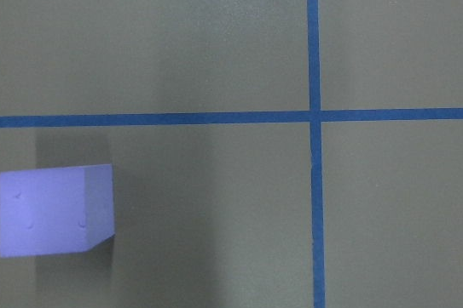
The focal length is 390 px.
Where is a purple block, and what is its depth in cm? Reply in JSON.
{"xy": [54, 209], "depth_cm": 28.6}
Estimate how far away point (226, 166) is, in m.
0.355
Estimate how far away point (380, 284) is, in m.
0.352
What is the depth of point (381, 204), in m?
0.357
